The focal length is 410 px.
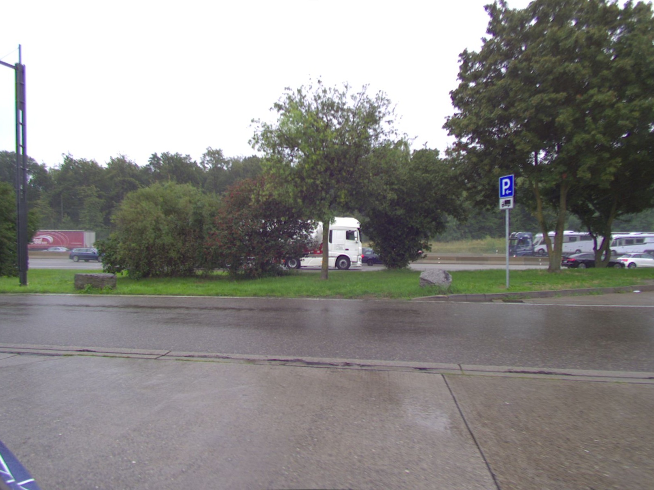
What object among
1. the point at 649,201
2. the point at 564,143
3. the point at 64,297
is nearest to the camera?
the point at 64,297

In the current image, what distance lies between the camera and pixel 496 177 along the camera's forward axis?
14761 mm

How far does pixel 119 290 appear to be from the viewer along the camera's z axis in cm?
1347

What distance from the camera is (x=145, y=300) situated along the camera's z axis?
11.4m

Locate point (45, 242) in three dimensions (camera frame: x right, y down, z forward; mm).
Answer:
(-46332, -397, 65838)

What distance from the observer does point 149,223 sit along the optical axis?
613 inches

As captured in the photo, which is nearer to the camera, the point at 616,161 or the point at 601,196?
the point at 616,161

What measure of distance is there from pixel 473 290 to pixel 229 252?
28.9 ft

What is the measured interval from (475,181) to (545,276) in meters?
4.33

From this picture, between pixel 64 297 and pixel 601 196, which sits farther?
pixel 601 196

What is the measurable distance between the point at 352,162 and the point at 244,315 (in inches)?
280

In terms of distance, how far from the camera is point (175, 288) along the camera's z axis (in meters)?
14.0

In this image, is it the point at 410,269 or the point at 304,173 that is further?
the point at 410,269

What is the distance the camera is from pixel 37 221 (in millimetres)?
21689

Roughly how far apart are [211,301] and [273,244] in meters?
5.42

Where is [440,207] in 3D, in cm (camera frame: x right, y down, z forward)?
(512, -165, 1864)

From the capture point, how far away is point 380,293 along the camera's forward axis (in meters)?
11.8

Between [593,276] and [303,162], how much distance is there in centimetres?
1006

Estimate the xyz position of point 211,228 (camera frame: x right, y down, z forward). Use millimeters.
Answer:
(-4769, -681, 16623)

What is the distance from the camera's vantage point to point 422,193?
17737 mm

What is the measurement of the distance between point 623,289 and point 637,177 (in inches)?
264

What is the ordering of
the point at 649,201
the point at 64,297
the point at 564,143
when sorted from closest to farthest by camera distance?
1. the point at 64,297
2. the point at 564,143
3. the point at 649,201

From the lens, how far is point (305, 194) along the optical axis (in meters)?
13.0
